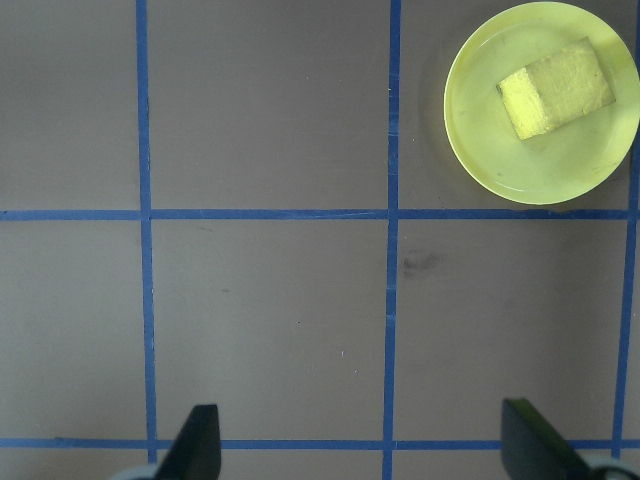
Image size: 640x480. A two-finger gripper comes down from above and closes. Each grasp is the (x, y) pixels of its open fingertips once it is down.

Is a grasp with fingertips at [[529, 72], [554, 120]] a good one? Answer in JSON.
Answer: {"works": false, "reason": "too_narrow"}

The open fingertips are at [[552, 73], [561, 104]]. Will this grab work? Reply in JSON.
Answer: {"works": false, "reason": "too_narrow"}

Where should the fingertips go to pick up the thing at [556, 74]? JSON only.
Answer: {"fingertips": [[543, 47], [569, 130]]}

